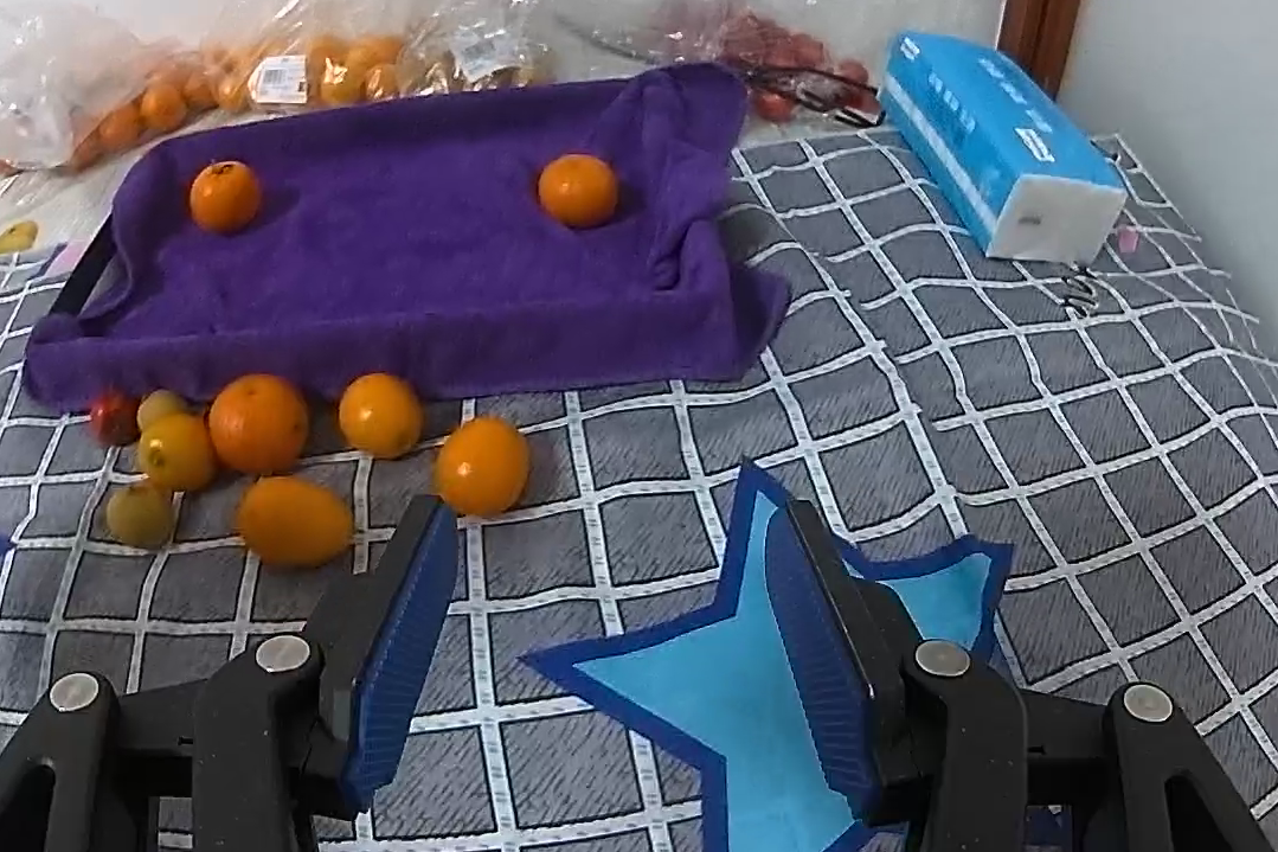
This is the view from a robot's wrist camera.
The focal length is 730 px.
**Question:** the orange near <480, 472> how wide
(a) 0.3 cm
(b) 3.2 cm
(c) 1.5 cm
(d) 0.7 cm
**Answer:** b

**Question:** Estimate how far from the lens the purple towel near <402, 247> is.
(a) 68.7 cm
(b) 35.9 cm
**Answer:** b

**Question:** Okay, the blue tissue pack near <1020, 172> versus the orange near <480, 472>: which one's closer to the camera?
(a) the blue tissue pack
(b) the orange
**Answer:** b

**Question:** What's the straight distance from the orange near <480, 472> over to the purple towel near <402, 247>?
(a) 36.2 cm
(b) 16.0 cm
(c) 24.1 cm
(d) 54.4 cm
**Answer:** b

